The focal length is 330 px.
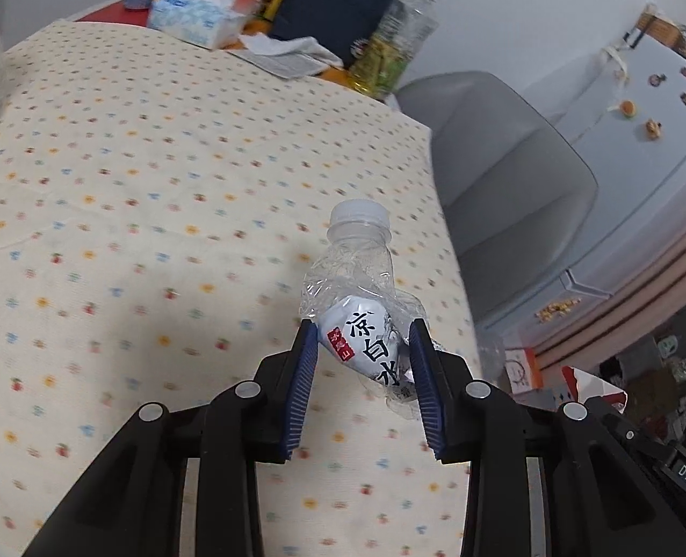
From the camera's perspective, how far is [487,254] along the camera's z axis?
1.866ft

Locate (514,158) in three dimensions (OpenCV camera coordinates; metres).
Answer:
(0.338, -0.232, 0.555)

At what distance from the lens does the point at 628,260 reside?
814 mm

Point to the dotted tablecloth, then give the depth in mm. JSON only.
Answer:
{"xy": [118, 203], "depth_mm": 199}

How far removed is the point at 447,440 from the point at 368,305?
0.215 ft

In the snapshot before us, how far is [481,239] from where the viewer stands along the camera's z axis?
1.937ft

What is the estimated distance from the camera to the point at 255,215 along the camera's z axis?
255 mm

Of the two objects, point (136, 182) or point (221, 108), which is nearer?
point (136, 182)

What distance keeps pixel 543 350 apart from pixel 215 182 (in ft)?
5.158

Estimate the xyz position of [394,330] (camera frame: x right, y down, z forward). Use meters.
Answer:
(0.020, 0.021, 0.128)

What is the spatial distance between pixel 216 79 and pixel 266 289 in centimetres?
29.6

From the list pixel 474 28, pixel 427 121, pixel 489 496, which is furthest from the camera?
pixel 474 28

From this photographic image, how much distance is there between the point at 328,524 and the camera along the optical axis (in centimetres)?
15.3

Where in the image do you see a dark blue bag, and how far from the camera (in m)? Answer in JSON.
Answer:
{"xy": [333, 4], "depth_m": 0.430}

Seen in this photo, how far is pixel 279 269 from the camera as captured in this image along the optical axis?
239mm

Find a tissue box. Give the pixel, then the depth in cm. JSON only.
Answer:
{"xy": [199, 12], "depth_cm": 32.2}

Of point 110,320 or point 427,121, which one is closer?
point 110,320

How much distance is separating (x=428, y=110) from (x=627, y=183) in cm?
69.7

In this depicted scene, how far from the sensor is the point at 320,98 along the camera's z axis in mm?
420

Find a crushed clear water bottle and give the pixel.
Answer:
(361, 299)

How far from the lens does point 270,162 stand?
0.297m
